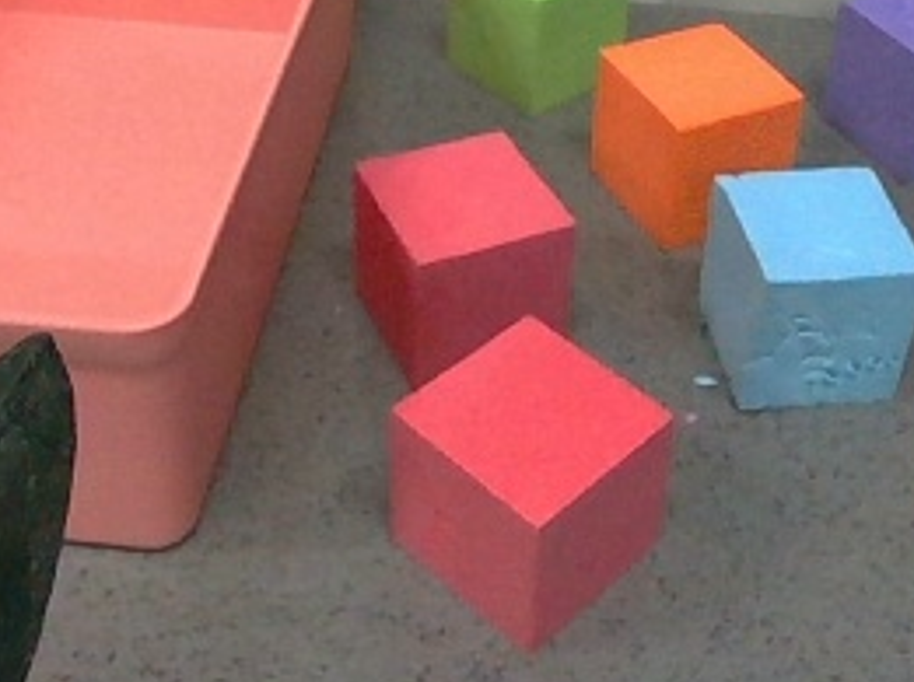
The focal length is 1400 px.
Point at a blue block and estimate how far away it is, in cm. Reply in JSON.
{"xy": [817, 274], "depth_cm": 45.9}
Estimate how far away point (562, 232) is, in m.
0.474
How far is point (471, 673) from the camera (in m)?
0.395
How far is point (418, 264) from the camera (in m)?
0.454
